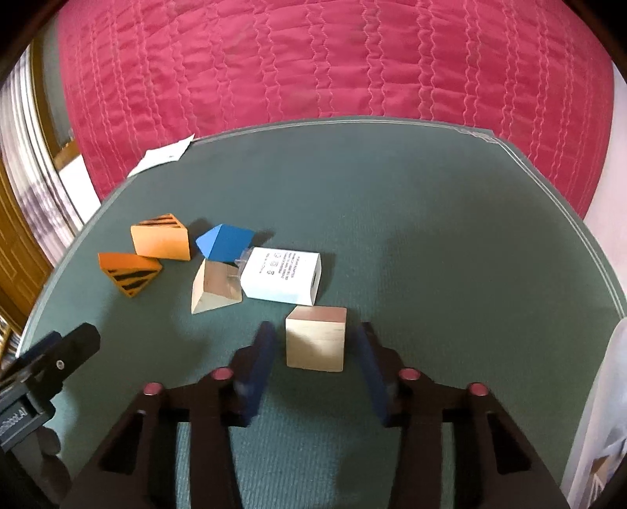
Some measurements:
- Depth-wise, the pale wooden wedge near (213, 291) or point (155, 274): which comes first?
= pale wooden wedge near (213, 291)
- Let me know the depth of point (336, 410). Report lengths in inches. A rough figure will do.
= 4
- What's the range from the camera to point (216, 329), in inches? A rough figure will do.
= 6
- Estimate the distance from the camera to point (149, 396). Report lengths in inches. A rough figure will do.
= 2
